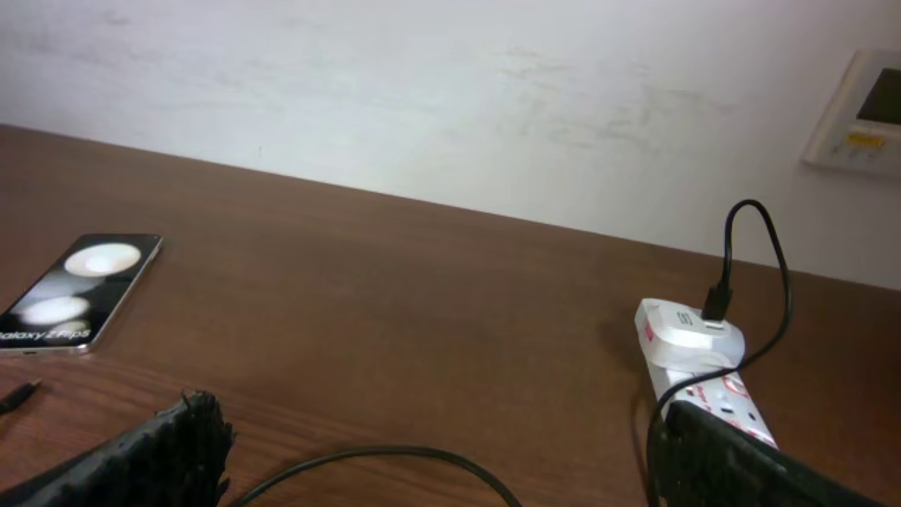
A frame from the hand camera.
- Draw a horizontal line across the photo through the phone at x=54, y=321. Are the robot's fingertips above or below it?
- below
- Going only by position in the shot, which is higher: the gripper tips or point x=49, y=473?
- the gripper tips
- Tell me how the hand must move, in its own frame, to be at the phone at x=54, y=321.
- left 291mm, down 114mm, forward 208mm
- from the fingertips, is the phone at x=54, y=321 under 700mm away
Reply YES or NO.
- YES
